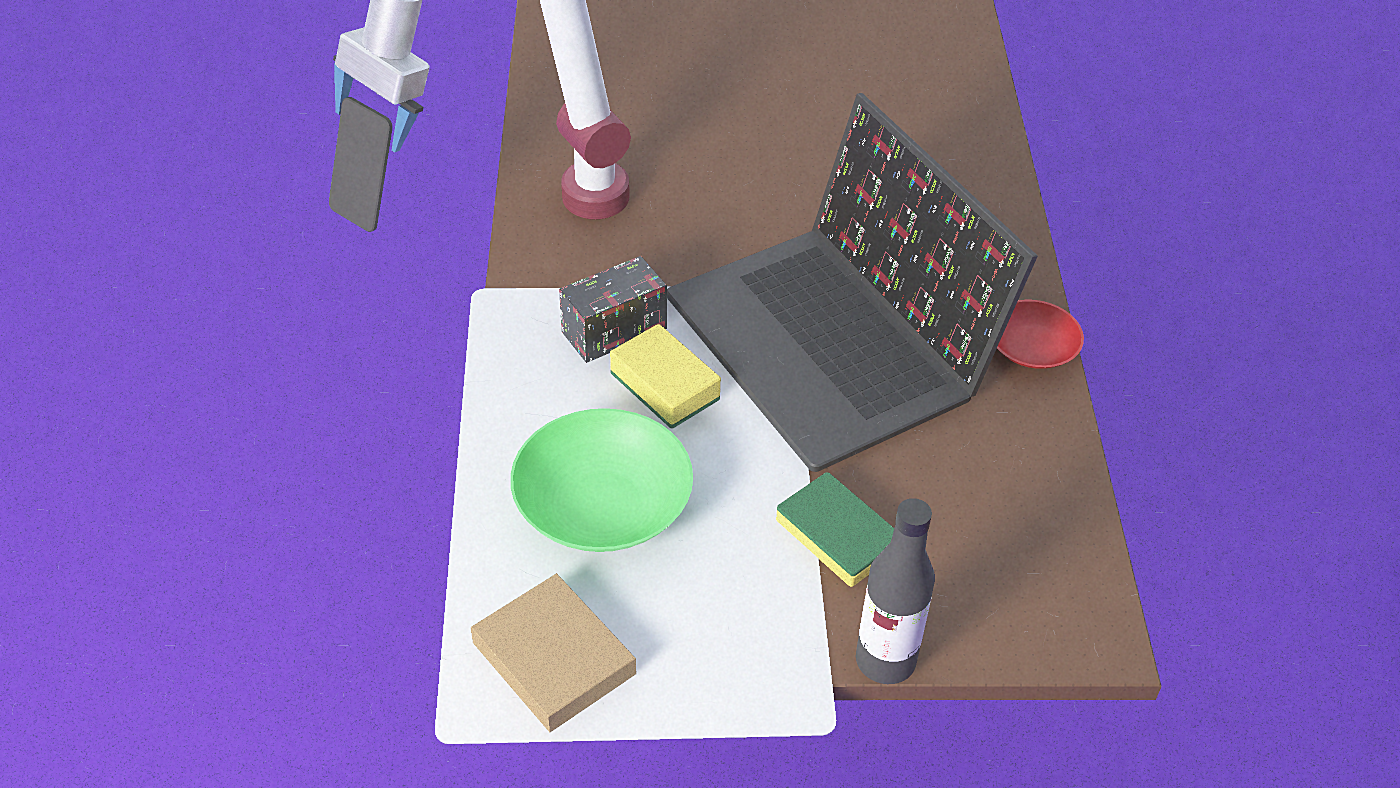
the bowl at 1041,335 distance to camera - 1.86 m.
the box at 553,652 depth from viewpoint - 1.52 m.
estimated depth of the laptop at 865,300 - 1.88 m.
